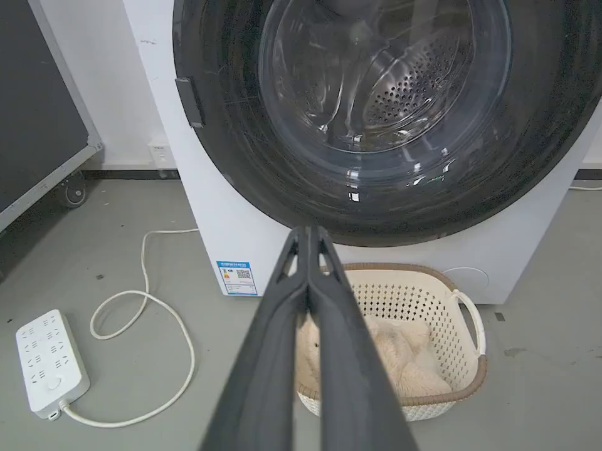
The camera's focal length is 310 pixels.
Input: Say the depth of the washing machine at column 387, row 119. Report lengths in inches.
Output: 17.9 inches
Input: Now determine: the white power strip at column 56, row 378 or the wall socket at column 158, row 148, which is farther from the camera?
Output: the wall socket
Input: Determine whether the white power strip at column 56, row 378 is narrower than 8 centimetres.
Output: no
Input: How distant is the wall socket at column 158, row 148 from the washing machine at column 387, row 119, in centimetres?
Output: 92.3 centimetres
